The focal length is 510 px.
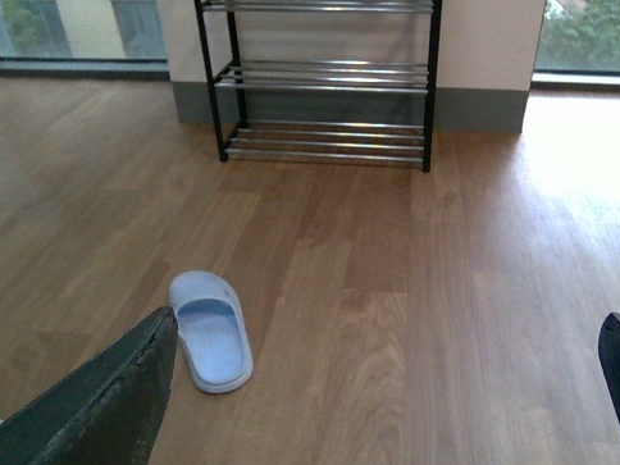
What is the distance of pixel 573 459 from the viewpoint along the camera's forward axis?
1.984ft

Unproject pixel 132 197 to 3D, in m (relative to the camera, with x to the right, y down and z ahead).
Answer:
(-0.401, -0.080, 1.187)

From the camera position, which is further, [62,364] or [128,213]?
[128,213]

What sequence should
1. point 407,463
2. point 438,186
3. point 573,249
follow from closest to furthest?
point 407,463
point 573,249
point 438,186

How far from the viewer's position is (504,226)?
1.016 m

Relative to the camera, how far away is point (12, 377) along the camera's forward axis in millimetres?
767

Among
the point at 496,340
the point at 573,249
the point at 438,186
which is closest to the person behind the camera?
the point at 496,340

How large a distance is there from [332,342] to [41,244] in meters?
0.638

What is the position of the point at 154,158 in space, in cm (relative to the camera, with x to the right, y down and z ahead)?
(-40.2, -19.4, 134.9)

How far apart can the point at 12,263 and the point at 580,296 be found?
3.378 feet

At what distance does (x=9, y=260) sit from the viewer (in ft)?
3.303

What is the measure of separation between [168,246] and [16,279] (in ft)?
0.876

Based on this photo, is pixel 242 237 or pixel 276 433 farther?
pixel 242 237

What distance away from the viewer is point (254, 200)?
3.782 feet

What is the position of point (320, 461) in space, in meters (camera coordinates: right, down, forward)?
(0.014, 0.279, 0.632)

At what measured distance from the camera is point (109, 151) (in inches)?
54.98

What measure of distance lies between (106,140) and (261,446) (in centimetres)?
109.2

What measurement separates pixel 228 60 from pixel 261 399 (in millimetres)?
958

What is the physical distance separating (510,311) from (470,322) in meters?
0.073

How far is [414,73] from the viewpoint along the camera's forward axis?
4.181 ft

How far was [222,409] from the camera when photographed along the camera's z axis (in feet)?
2.307

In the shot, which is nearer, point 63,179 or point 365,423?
point 365,423

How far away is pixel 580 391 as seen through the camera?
68.1 centimetres
